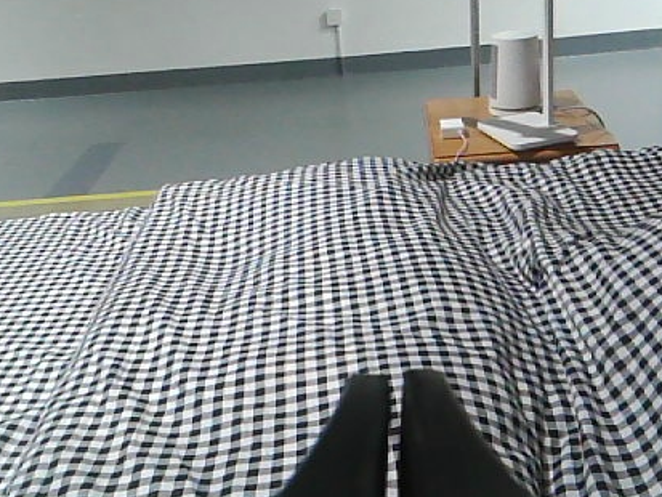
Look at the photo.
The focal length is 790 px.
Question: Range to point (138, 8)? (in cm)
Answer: Roughly 467 centimeters.

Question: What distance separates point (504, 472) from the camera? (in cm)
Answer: Roughly 9 centimeters.

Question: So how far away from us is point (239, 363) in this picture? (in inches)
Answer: Roughly 34 inches.

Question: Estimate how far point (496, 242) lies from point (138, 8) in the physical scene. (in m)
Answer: Roughly 4.00 meters.

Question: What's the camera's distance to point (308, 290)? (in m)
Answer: Roughly 1.00 meters.

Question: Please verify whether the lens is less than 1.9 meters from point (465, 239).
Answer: Yes.

